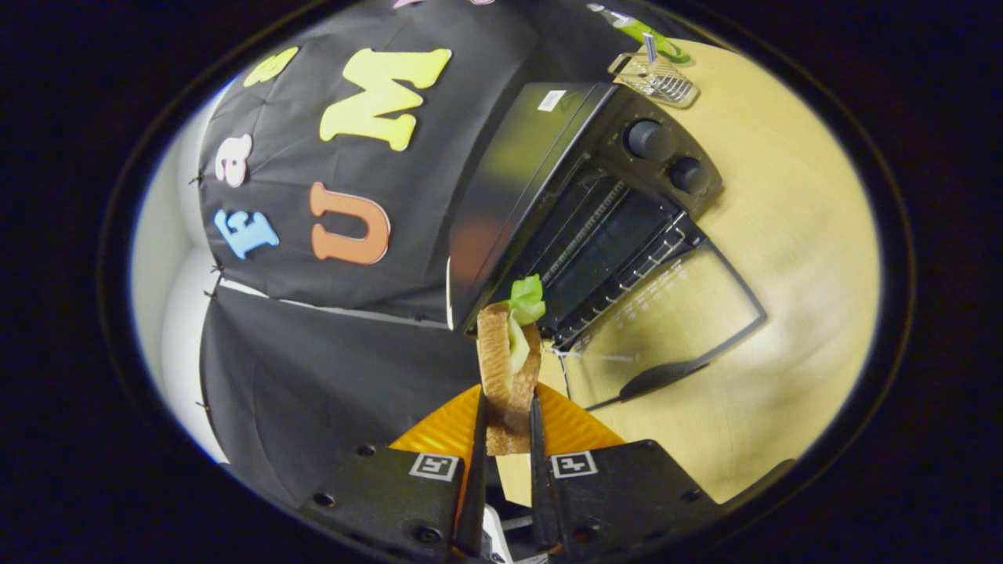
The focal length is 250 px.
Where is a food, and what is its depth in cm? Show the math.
Pixel: (506, 319)
Endpoints: (479, 365), (540, 365)
Size in the image = 540 − 479 = 61 px
True size ≈ 3.3 cm
Depth = focal length × true size ÷ size in the image = 250 × 3.3 ÷ 61 = 13.5 cm
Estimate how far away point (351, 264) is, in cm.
75.9
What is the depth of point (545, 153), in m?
0.176
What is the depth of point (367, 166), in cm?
53.3
